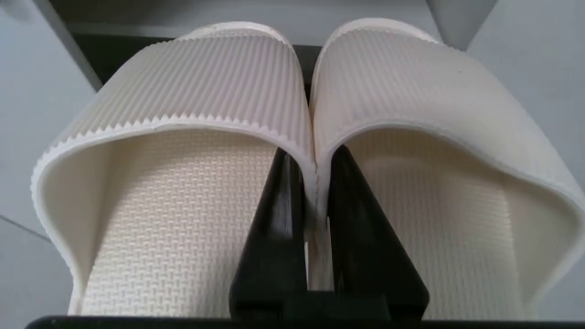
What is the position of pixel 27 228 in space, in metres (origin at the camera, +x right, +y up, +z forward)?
(-0.429, -0.106, 0.489)

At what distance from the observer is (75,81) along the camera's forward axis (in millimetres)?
231

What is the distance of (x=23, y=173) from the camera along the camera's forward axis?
13.61 inches

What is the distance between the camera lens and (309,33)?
255 mm

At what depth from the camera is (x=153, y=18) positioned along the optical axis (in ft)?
0.864

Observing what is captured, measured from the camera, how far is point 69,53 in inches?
8.27

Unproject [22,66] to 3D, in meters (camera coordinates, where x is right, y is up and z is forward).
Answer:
(-0.196, 0.071, 0.219)

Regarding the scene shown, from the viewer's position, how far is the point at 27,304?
0.679 meters

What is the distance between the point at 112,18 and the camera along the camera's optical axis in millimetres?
264

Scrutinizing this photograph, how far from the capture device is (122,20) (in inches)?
10.33

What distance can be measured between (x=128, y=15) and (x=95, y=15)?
0.100 ft

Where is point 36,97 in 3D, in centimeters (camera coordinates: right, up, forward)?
(-20.8, 5.4, 24.5)

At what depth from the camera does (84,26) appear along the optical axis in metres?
0.260
